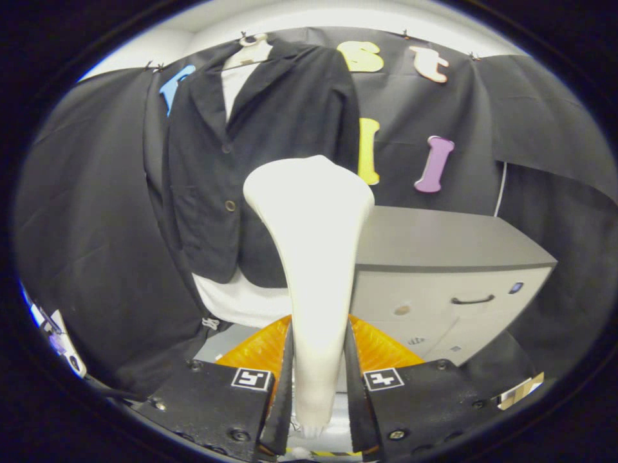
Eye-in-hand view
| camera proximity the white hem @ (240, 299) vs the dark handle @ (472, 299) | The dark handle. |
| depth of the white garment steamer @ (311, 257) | 127 mm. |
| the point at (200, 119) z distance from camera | 332 mm. |
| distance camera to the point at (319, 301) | 117 mm. |
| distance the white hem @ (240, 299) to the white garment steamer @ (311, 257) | 422 mm. |
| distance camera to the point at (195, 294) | 1192 mm. |
